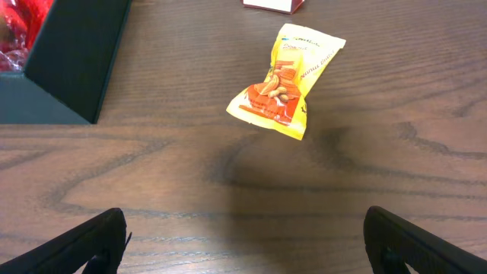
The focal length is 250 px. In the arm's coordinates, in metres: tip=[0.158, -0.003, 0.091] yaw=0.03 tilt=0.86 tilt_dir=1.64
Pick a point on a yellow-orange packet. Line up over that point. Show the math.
Yellow-orange packet: pixel (269, 103)
Spot straight below the gripper: (248, 237)
Offset right in the image ≈ 0.018 m
Offset up in the image ≈ 0.097 m
Image right, in the arm's axes = (cos(yaw), sin(yaw)) = (cos(0.03), sin(0.03)) = (1.000, 0.030)
Image up, in the arm's axes = (-sin(yaw), cos(yaw)) = (-0.030, 1.000)
Move = offset right × image right + offset up × image up = 0.018 × (1.000, 0.030) + 0.097 × (-0.030, 1.000) = (0.015, 0.098) m
Target = tip + move = (0.158, -0.003) + (0.015, 0.098) = (0.173, 0.095) m
Distance to move = √(0.015² + 0.098²) = 0.099 m
Already lined up (within 0.02 m)? 0.099 ≥ 0.02, so no
